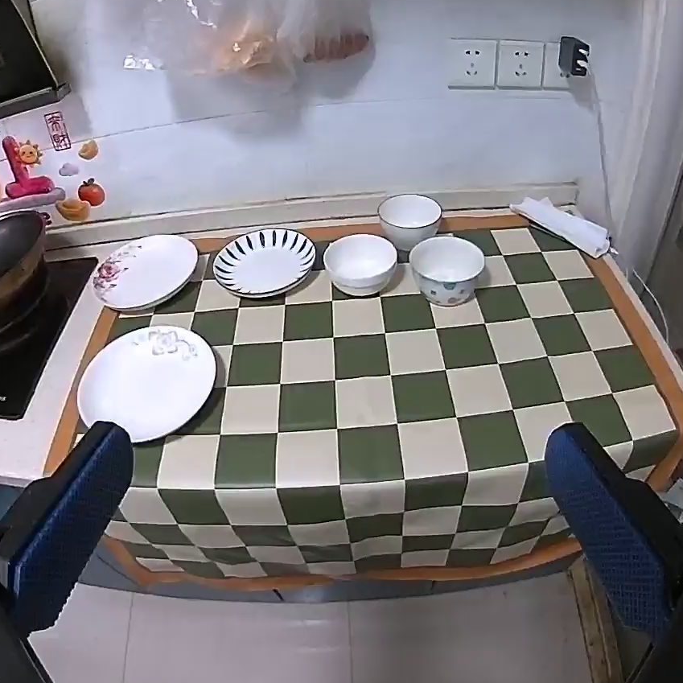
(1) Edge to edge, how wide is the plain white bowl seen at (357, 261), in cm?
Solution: approx. 11.6 cm
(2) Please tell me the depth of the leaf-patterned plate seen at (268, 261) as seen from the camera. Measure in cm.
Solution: approx. 88.1 cm
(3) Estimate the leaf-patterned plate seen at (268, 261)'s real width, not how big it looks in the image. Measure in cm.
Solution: approx. 18.1 cm
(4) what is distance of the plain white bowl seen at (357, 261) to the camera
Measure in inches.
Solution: approx. 31.5 in
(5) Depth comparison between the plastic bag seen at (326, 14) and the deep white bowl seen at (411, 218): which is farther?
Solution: the deep white bowl
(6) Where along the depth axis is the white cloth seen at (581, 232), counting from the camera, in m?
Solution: approx. 0.827 m
